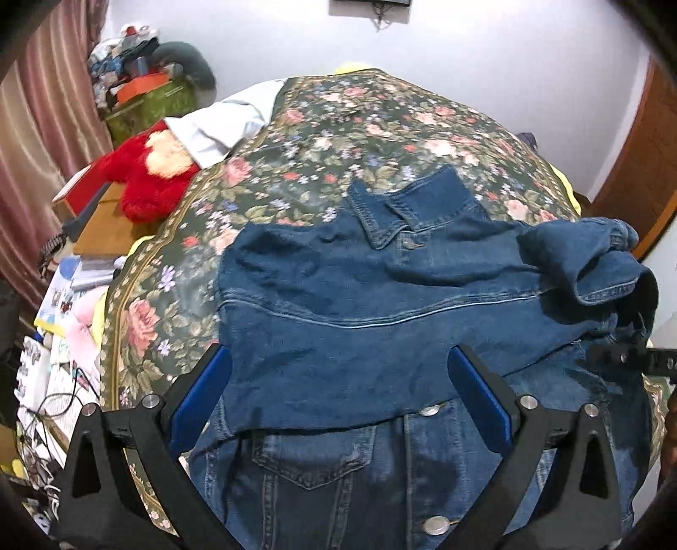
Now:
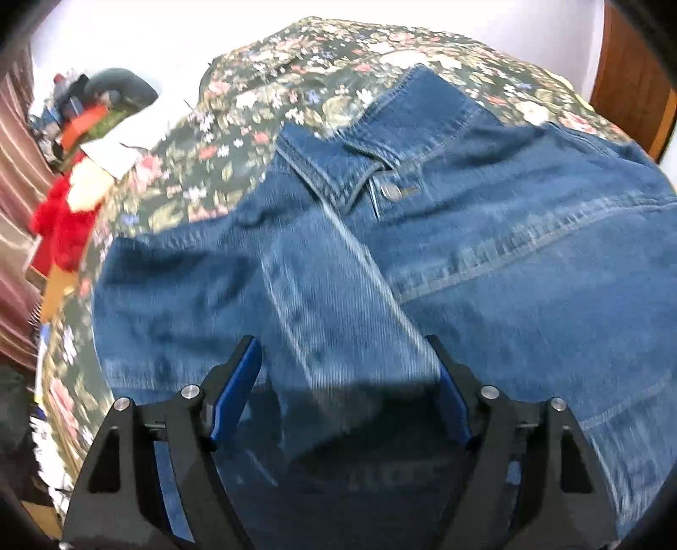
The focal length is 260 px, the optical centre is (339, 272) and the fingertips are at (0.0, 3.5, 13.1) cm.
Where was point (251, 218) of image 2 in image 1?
[328, 237]
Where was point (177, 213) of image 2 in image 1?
[268, 214]
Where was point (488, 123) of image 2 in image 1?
[478, 215]
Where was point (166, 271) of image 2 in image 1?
[277, 250]
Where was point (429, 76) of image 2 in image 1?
[452, 174]
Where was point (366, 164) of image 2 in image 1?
[399, 223]
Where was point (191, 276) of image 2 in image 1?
[291, 257]
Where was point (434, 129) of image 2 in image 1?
[444, 212]
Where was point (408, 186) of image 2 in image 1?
[420, 243]
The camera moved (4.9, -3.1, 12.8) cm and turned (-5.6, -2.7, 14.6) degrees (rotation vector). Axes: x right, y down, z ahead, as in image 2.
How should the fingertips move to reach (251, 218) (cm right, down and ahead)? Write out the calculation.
In image 1: (328, 237)
Lens distortion: small
Without the rotation = (328, 237) rotated by (5.6, 2.7, -14.6) degrees = (328, 213)
Shift in x = 328 - 251 = 77 px
Pixels from centre = 328 - 339 = -11 px
Depth = (focal length * move right - pixels from centre * move ahead) / shift = (260 * 4.9 - (-11) * 12.8) / 77 = (1274 - (-140.8)) / 77 = 1414.8 / 77 = 18.4 cm
Right of the camera ≈ -6.5 cm
Down from the camera ≈ -4.1 cm
From the fingertips = (right, down, depth) - fingertips = (-6.5, -4.1, 18.4) - (0.0, 3.5, 13.1) = (-6.5, -7.6, 5.3) cm
Between the fingers? no
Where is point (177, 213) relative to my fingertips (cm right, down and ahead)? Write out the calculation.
In image 1: (268, 214)
Lens distortion: too large to triangulate
Depth by eye ≈ 20.1 cm
Right of the camera ≈ -14.9 cm
Down from the camera ≈ -5.5 cm
From the fingertips = (right, down, depth) - fingertips = (-14.9, -5.5, 20.1) - (0.0, 3.5, 13.1) = (-14.9, -9.0, 7.0) cm
Between the fingers? no
